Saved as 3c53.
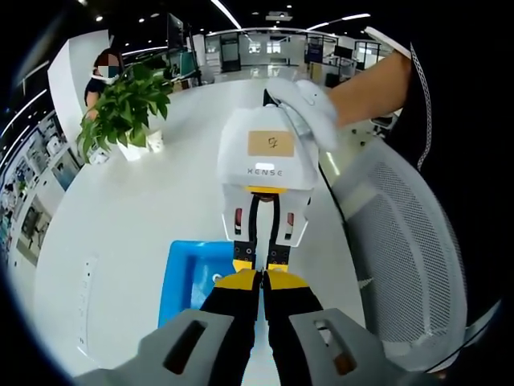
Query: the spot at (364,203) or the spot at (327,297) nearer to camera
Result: The spot at (327,297)
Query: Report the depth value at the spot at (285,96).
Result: 9 cm
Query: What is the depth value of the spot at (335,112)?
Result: 9 cm
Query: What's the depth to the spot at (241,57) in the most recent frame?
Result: 405 cm
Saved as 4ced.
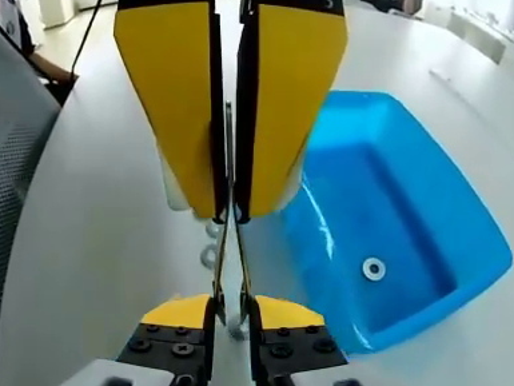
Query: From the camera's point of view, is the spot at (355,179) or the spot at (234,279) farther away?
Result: The spot at (355,179)
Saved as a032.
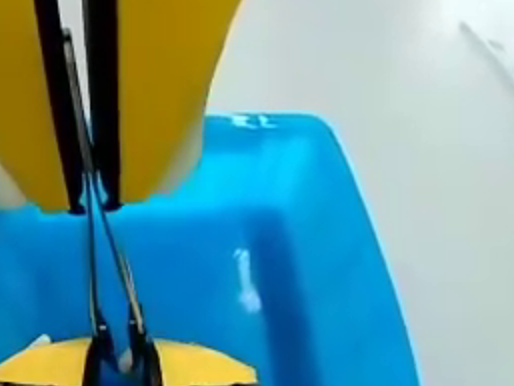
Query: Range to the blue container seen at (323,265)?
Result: 15 cm
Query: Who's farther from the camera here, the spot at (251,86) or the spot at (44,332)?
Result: The spot at (251,86)
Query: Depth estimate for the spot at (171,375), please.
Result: 9 cm
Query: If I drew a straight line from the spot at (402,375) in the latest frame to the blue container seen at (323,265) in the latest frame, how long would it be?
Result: 6 cm
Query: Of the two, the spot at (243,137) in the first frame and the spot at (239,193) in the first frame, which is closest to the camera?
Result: The spot at (243,137) in the first frame
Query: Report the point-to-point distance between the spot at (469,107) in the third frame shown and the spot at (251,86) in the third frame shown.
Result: 17 cm
